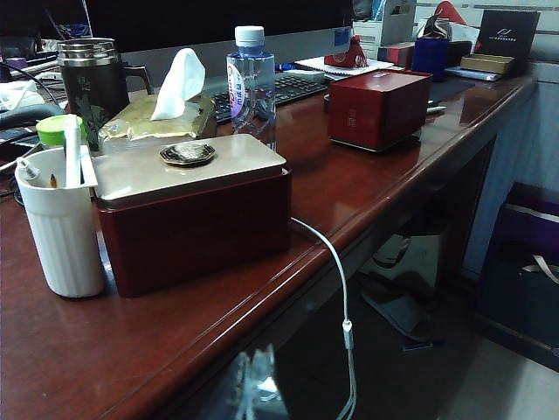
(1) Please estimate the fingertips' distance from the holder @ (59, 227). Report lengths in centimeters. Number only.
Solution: 25.0
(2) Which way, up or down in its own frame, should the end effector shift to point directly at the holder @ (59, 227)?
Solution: down
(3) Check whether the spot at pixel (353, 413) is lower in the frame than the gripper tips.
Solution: yes
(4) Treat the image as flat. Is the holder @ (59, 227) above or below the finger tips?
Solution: above
